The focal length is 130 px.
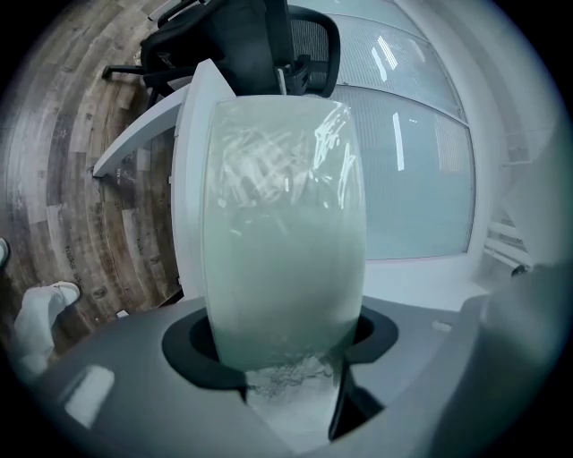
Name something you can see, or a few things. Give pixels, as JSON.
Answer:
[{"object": "board", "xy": [282, 215]}]

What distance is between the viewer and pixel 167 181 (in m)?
0.702

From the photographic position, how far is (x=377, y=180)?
24.93 inches

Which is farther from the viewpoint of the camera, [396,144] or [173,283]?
[173,283]

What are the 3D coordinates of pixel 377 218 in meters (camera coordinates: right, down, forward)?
(0.519, -0.050, 0.675)

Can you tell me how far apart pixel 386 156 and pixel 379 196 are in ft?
0.773

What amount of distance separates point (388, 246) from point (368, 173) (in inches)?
17.42

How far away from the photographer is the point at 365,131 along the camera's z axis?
0.584 m

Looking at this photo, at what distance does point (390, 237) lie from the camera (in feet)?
2.238

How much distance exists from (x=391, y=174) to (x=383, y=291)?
2.429 feet

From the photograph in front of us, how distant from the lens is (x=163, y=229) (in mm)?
688

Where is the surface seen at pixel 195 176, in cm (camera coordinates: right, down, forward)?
(-11.3, -6.5, 14.6)

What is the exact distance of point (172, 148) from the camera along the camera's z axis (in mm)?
689

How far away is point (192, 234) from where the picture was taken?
14.9cm

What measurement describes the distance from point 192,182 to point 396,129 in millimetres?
1002

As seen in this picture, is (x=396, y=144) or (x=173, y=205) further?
(x=396, y=144)

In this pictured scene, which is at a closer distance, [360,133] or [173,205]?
[173,205]

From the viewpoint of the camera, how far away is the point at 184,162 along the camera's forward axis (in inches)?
5.14
